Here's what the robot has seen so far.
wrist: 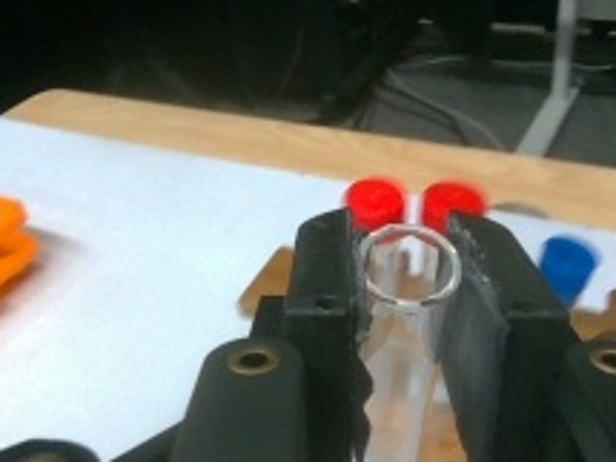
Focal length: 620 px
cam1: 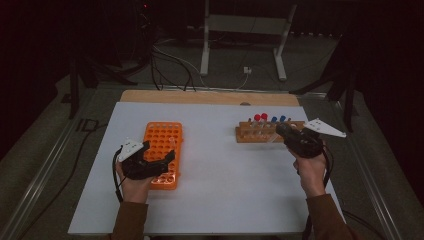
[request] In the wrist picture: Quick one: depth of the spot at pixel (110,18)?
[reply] Approx. 158.4 centimeters.
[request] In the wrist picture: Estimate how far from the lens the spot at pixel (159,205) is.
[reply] Approx. 45.7 centimeters.
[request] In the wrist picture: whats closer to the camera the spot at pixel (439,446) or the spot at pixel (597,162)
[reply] The spot at pixel (439,446).
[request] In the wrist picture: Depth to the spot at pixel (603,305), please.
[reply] Approx. 31.9 centimeters.
